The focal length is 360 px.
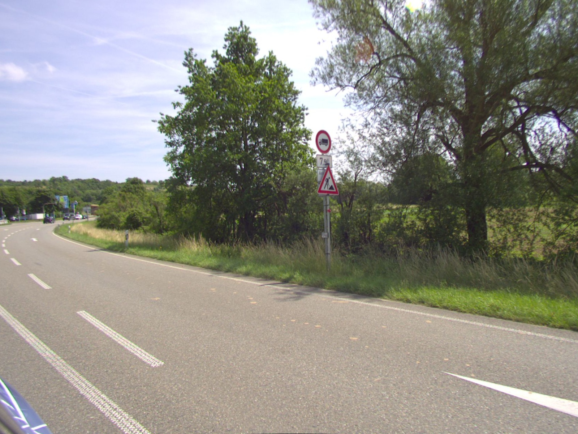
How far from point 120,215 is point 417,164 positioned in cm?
4040

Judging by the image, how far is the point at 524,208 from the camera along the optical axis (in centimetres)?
1271

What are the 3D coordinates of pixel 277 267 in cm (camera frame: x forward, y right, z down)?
(1085, -33, 147)

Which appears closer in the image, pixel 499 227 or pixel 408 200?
pixel 499 227

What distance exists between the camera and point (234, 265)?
10739 mm

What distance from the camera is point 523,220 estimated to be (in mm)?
12742

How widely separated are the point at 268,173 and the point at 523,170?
13.4 meters

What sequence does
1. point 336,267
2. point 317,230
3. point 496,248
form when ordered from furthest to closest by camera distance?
point 317,230 > point 496,248 > point 336,267

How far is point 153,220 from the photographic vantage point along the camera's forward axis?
120 feet

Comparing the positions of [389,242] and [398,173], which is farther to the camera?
[389,242]

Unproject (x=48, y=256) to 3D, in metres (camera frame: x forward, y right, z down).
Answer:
(16.16, -10.64, 1.69)

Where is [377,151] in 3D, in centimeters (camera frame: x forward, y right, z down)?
(1441, 356, -254)

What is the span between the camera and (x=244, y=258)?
13.7 m

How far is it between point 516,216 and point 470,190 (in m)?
2.22

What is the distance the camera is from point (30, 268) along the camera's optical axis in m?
12.1

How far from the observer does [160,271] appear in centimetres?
1114

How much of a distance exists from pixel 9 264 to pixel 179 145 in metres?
13.0

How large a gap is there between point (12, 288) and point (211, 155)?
1230 centimetres

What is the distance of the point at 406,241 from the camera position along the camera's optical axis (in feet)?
52.2

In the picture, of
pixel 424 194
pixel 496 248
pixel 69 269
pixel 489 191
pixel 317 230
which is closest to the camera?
pixel 69 269

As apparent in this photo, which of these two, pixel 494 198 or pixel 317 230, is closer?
pixel 494 198

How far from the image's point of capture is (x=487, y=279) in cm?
746

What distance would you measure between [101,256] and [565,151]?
19.1 meters
